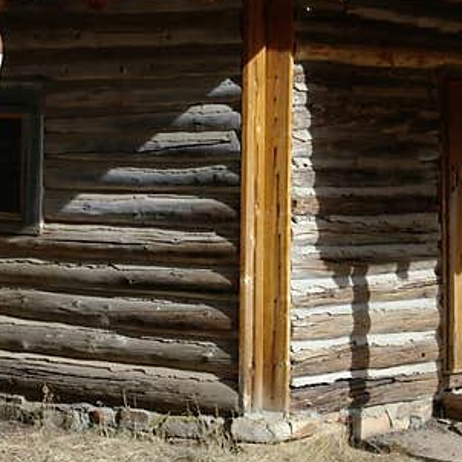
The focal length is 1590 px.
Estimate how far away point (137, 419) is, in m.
10.23
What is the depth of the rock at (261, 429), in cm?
978.1
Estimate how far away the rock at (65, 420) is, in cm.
1054.7
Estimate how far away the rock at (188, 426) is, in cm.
1001.6
